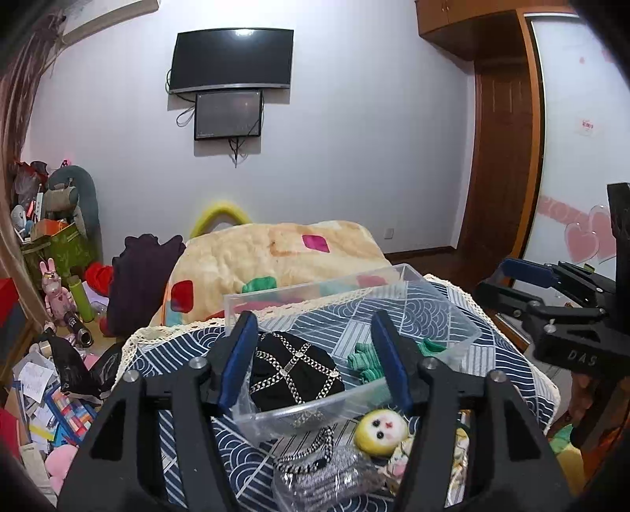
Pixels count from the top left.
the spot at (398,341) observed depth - 3.6 in
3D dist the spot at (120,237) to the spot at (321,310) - 63.2 in
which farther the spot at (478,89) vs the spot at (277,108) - the spot at (478,89)
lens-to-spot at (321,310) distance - 12.8 in
